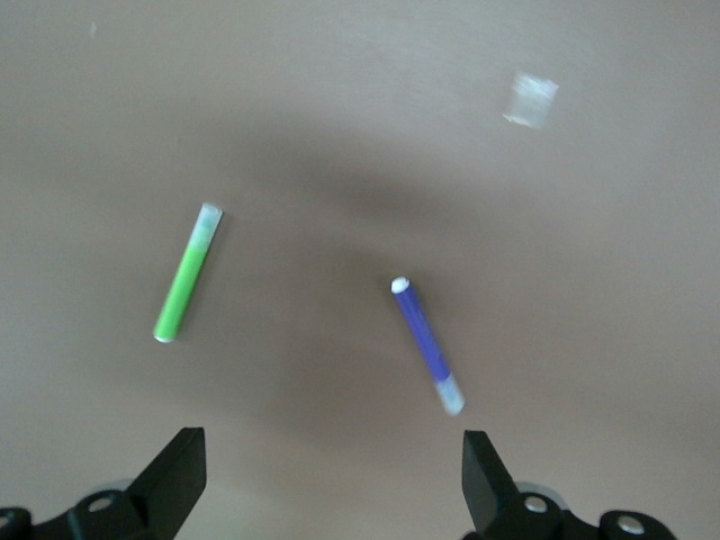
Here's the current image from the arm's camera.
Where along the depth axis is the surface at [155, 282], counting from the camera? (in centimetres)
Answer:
36.7
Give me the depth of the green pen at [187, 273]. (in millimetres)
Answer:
359
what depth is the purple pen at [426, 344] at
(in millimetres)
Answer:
358
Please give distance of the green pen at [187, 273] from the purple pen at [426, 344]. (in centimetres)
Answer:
20.6
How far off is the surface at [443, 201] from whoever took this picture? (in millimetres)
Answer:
323
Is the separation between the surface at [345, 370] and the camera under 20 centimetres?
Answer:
no
